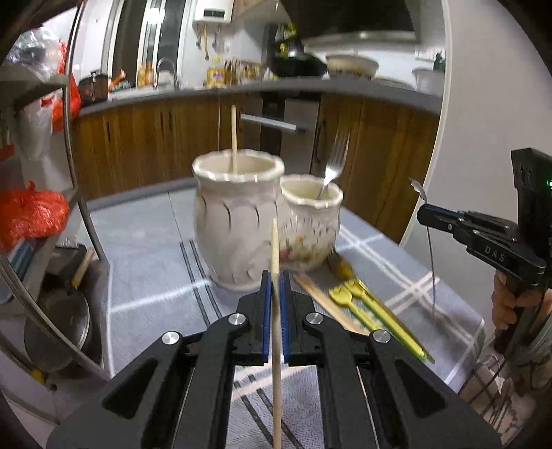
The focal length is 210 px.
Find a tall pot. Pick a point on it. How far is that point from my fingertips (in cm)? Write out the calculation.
Where the fingertips would meet: pixel (272, 282), depth ~ 13.1 cm
Tall pot: pixel (236, 221), depth ~ 17.4 cm
Ahead = object depth - fingertip depth = 17.4 - 13.1 = 4.3 cm
Right of the fingertips ~ -3.0 cm
Down from the fingertips ~ -3.9 cm
Straight-line distance = sqrt(ahead**2 + right**2 + down**2) = sqrt(4.3**2 + (-3.0)**2 + (-3.9)**2) = 6.5 cm
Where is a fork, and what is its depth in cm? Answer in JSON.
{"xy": [335, 162], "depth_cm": 26.6}
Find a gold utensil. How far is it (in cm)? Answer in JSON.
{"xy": [340, 266], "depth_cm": 26.0}
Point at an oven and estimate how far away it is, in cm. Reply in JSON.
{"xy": [276, 124], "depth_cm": 76.2}
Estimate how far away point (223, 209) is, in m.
0.170
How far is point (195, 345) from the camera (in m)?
0.065
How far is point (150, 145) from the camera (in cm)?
125.6
